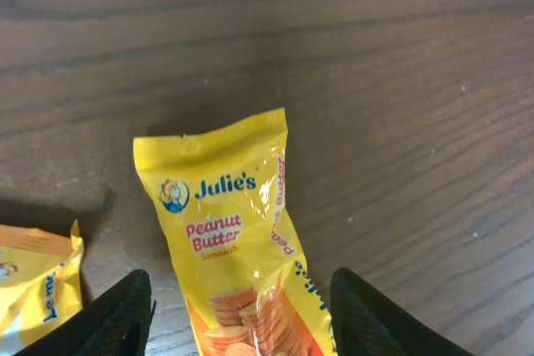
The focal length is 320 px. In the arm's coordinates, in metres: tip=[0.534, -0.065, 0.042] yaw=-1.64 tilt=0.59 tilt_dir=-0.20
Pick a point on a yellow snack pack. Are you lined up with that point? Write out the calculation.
Yellow snack pack: pixel (211, 173)
Going straight down, the gripper lands at: (231, 280)
Error right in the image: about -0.009 m
Error up in the image: about 0.039 m
Image right, in the arm's axes = (cos(yaw), sin(yaw)) = (cos(-1.64), sin(-1.64)) = (-0.069, -0.998)
Image up, in the arm's axes = (-sin(yaw), cos(yaw)) = (0.998, -0.069)
Move = error right * image right + error up * image up = -0.009 * (-0.069, -0.998) + 0.039 * (0.998, -0.069) = (0.040, 0.006) m
New position = tip + move = (0.534, -0.065) + (0.040, 0.006) = (0.574, -0.059) m
Length of the move = sqrt(0.040^2 + 0.006^2) = 0.040 m
Lined up (within 0.02 m)? 0.040 >= 0.02, so no
